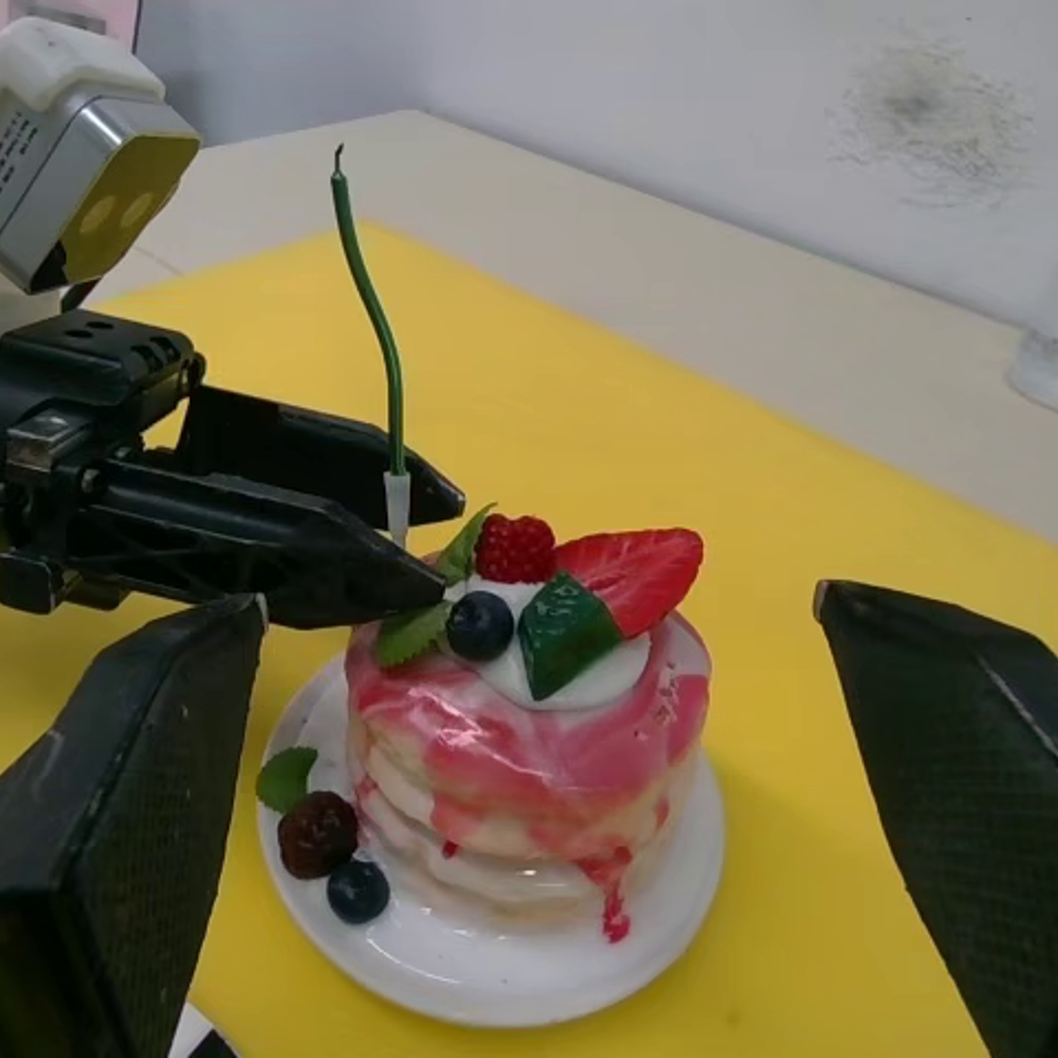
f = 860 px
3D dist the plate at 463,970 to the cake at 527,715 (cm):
6
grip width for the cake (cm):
8
